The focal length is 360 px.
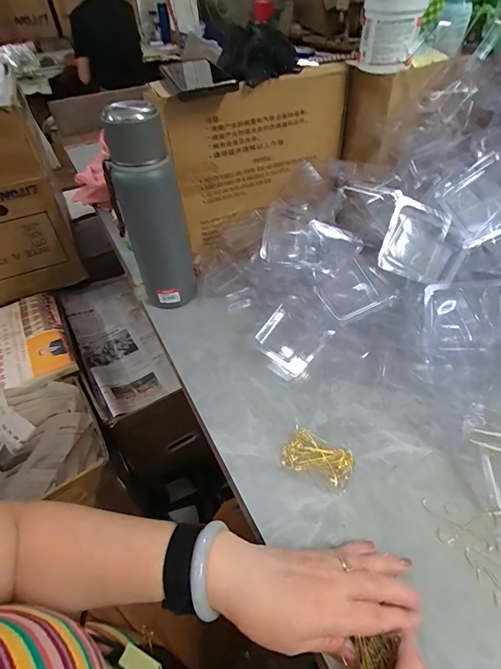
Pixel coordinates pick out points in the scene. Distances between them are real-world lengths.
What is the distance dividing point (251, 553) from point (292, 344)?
0.273m

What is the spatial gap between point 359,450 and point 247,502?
0.135 meters

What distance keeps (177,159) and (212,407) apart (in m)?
0.353

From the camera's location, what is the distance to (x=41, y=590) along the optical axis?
0.275m

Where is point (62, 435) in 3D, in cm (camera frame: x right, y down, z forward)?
(-49.3, 26.4, 94.7)

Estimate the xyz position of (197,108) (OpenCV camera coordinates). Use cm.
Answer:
(-7.1, -29.8, 47.8)

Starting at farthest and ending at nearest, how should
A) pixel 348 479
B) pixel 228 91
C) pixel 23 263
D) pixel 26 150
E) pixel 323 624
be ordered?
pixel 23 263, pixel 26 150, pixel 228 91, pixel 348 479, pixel 323 624

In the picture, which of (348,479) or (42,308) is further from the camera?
(42,308)

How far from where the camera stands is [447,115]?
18.28 inches

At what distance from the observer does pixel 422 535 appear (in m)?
0.343

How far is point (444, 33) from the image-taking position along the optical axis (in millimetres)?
502

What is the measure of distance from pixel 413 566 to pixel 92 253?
1260 mm

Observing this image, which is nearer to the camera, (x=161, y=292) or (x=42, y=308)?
(x=161, y=292)

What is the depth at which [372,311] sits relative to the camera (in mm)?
497

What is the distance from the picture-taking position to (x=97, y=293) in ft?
4.042

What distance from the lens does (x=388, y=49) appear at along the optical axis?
48.9 centimetres

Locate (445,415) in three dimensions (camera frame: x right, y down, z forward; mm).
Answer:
(232, 96, 430)

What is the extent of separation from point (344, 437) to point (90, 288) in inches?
44.16

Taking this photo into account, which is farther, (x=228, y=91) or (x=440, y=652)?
(x=228, y=91)

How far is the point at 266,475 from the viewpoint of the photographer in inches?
15.38

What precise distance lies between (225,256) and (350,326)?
0.711 ft

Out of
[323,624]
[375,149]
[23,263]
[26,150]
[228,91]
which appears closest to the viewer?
[323,624]

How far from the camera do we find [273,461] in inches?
15.75
